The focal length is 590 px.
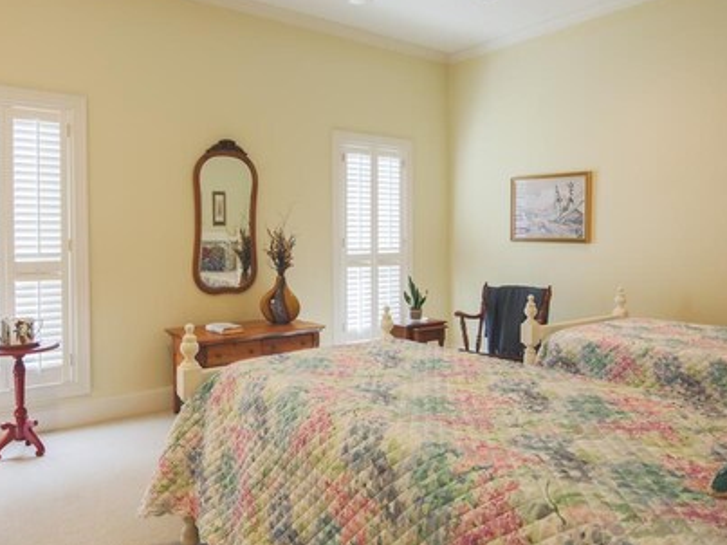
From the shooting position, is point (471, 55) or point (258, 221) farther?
point (471, 55)

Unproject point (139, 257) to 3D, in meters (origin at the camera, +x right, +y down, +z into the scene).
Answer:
(-1.58, -0.11, 4.04)

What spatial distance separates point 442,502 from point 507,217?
4.35m

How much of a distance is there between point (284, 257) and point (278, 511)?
286 centimetres

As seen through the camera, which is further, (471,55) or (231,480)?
(471,55)

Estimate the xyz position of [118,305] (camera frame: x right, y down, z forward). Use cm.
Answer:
(-170, 23, 396)

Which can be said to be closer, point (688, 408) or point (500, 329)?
point (688, 408)

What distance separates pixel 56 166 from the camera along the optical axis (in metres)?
3.66

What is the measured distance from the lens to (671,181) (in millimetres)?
4387

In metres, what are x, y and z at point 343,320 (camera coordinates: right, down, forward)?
(-0.19, 0.43, 5.23)

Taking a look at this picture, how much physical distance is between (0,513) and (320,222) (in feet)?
10.3

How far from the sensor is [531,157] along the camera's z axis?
523 centimetres

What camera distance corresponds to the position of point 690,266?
432cm

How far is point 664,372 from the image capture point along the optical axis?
316 centimetres

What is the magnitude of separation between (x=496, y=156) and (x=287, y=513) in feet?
14.5

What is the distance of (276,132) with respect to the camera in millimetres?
4741

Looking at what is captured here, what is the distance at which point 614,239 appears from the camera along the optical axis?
471 centimetres

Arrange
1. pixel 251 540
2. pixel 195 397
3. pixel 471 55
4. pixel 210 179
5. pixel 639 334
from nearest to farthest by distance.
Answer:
pixel 251 540
pixel 195 397
pixel 639 334
pixel 210 179
pixel 471 55

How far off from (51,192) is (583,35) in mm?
4158

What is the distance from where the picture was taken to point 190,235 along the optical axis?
14.1 feet

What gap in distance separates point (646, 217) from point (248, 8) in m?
3.40

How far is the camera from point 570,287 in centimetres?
499

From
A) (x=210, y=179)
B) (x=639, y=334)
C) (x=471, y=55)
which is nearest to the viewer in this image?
(x=639, y=334)
